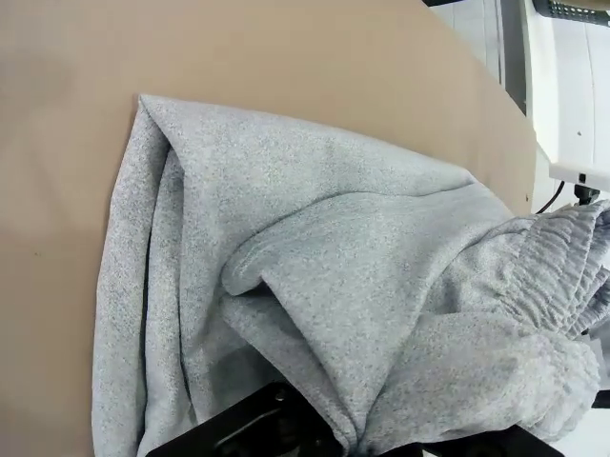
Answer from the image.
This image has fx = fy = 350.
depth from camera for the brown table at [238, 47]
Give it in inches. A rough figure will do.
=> about 5in
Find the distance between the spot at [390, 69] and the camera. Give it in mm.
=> about 204mm
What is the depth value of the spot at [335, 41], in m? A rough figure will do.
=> about 0.17m
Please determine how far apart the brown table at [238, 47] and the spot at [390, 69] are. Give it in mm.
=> about 114mm
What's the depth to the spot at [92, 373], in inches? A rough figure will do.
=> about 4in
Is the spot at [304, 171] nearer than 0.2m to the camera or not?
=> yep
